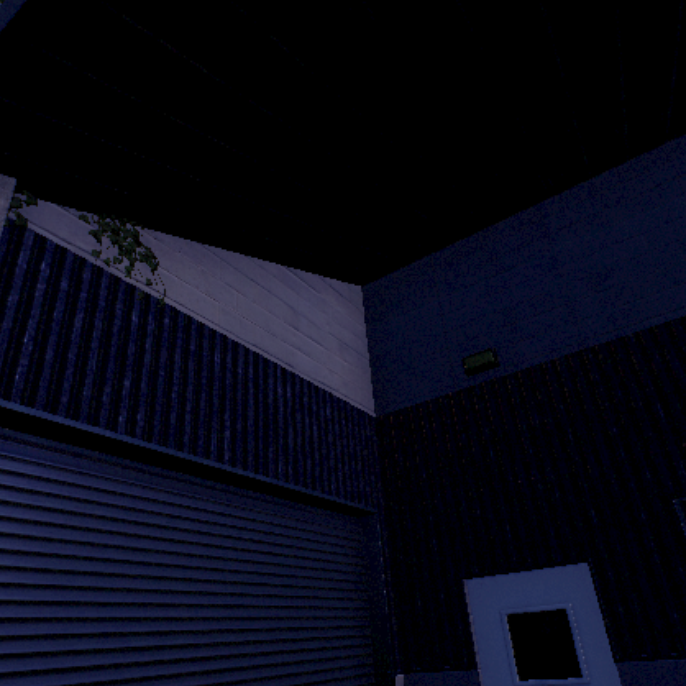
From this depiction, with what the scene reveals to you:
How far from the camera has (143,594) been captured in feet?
13.4

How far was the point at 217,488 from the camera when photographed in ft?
17.2

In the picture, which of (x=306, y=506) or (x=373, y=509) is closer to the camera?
(x=306, y=506)

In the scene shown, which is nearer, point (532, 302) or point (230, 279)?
point (230, 279)

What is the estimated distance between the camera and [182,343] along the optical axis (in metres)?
5.22

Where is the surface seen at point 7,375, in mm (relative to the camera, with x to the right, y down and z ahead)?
(-2345, 236, 3688)

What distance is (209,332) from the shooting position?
18.4 feet

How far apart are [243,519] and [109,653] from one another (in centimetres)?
179

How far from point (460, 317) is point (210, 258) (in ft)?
12.5

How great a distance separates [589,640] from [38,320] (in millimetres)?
6174

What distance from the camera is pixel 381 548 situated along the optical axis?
675 centimetres

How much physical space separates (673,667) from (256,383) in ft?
16.8

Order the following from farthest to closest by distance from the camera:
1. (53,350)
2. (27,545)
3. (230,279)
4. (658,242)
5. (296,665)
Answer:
(658,242)
(230,279)
(296,665)
(53,350)
(27,545)

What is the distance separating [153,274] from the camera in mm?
5189

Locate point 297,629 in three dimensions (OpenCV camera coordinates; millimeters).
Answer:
(-476, 3035, 5327)

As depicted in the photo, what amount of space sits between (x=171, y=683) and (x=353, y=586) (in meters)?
2.86

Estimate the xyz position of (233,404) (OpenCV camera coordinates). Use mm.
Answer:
(-1149, 665, 5511)

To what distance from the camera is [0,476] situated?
11.7 feet

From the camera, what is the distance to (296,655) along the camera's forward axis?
17.0 feet

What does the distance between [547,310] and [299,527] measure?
4345 mm

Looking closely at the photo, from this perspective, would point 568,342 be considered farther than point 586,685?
Yes

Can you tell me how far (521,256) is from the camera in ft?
25.4

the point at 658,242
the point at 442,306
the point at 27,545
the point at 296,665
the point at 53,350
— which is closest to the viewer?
the point at 27,545
